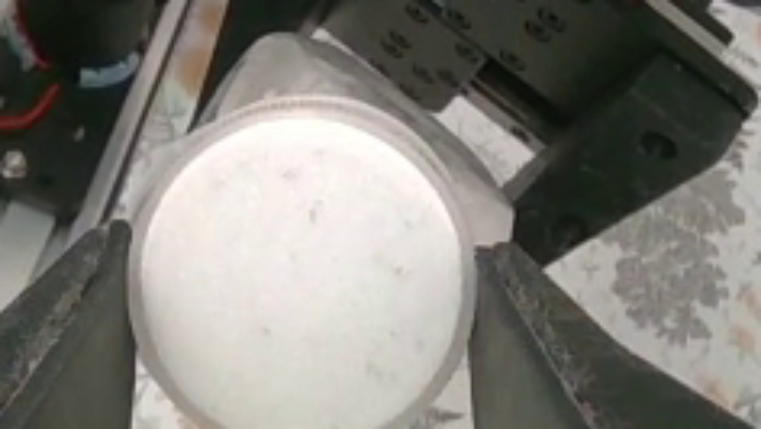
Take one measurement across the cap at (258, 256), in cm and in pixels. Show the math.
Actual span ≈ 3.9 cm
Edges: (138, 207), (466, 342)
Apparent span = sqrt((466 - 138)^2 + (342 - 207)^2) = 355 px
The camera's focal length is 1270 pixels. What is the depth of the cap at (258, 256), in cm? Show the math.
Distance = focal length * actual span / apparent span = 1270 * 3.9 / 355 = 14.0 cm
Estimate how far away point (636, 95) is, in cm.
23.9
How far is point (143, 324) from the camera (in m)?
0.140
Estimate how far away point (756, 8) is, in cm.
94.0
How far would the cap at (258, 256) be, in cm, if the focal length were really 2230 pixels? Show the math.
Distance = focal length * actual span / apparent span = 2230 * 3.9 / 355 = 24.5 cm
